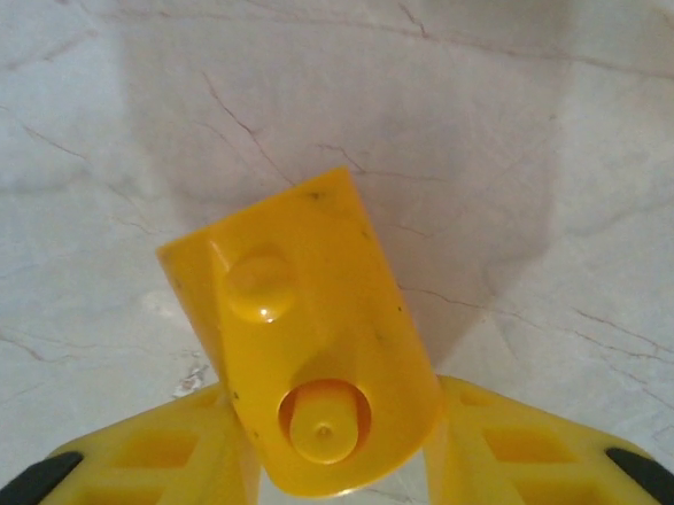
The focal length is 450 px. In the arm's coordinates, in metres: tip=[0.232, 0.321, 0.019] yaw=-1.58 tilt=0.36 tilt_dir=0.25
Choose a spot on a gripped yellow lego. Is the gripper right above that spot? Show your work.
Gripped yellow lego: at (304, 335)
Where the gripper would land: (340, 403)
Error right in the picture ≈ -0.003 m
Error up in the picture ≈ 0.022 m
Picture right, in the arm's axes = (cos(yaw), sin(yaw)) = (cos(-1.58), sin(-1.58)) = (-0.009, -1.000)
Picture up, in the arm's axes = (-sin(yaw), cos(yaw)) = (1.000, -0.009)
Move = error right × picture right + error up × picture up = -0.003 × (-0.009, -1.000) + 0.022 × (1.000, -0.009) = (0.022, 0.003) m
New position = tip + move = (0.232, 0.321) + (0.022, 0.003) = (0.254, 0.324) m
Distance to move = √(0.022² + 0.003²) = 0.022 m
Lined up (within 0.02 m)? 0.022 ≥ 0.02, so no
